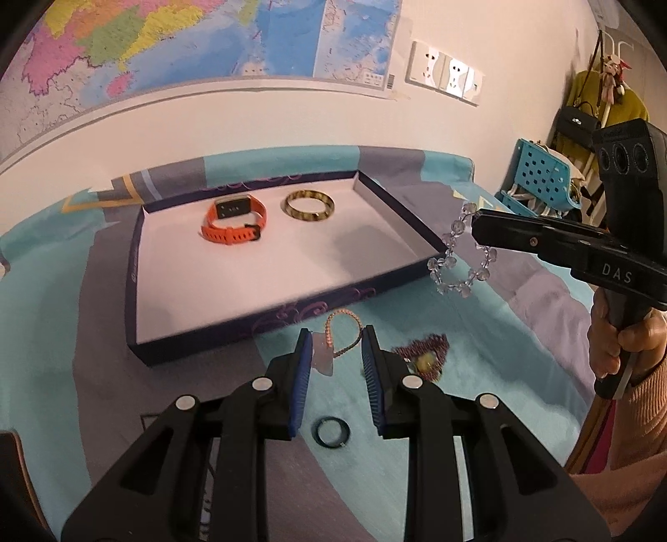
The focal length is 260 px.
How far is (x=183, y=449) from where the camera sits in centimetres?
4.6

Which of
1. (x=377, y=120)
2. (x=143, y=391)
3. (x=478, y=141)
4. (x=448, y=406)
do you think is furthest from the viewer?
(x=478, y=141)

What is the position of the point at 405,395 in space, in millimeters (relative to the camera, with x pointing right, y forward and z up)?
(23, 73, -40)

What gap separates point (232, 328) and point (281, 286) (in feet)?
0.223

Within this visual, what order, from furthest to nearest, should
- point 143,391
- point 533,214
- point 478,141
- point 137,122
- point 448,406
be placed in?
point 533,214
point 478,141
point 137,122
point 143,391
point 448,406

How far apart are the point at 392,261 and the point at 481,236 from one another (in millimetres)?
134

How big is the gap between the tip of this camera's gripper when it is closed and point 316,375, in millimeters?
56

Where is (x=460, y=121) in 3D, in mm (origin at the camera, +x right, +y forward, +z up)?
(297, 483, 349)

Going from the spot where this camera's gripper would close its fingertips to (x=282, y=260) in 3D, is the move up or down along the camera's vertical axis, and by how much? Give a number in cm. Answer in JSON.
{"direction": "up", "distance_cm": 4.3}

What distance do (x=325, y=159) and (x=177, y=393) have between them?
372 mm

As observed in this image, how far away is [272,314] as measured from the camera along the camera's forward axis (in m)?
0.170

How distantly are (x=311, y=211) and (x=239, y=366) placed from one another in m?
0.203

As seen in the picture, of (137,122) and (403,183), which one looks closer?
(137,122)

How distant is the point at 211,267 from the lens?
0.218m

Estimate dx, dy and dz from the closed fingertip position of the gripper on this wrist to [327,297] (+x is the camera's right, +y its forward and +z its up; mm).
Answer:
(-5, 58, 14)

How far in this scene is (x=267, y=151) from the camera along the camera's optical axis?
34.1 cm

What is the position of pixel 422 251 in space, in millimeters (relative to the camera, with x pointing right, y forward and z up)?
(100, 281, 20)

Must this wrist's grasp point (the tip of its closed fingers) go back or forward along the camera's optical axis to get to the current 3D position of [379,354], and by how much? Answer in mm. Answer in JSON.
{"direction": "back", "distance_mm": 36}

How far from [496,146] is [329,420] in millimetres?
823

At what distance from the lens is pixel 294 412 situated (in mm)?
71

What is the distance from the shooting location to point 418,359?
184mm

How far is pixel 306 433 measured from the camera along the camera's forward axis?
0.449ft

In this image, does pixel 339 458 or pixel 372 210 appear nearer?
pixel 339 458

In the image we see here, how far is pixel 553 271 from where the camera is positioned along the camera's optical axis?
316 mm

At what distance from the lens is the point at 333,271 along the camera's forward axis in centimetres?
24.1

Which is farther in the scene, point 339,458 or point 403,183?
point 403,183

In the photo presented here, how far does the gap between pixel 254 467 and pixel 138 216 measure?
0.892ft
